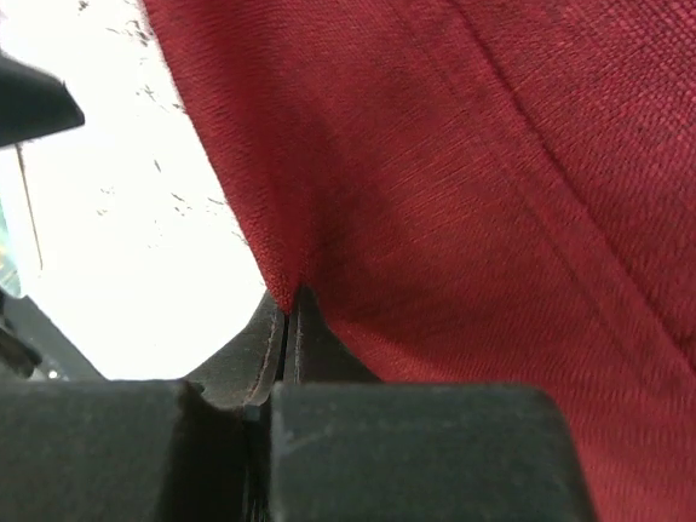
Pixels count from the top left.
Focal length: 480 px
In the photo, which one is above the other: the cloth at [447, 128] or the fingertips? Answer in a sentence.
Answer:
In the photo, the cloth at [447, 128] is above the fingertips.
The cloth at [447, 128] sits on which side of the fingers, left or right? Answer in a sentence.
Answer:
The cloth at [447, 128] lies to the gripper's right.
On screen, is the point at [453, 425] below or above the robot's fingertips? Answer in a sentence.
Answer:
In the shot, the point at [453, 425] is below the robot's fingertips.
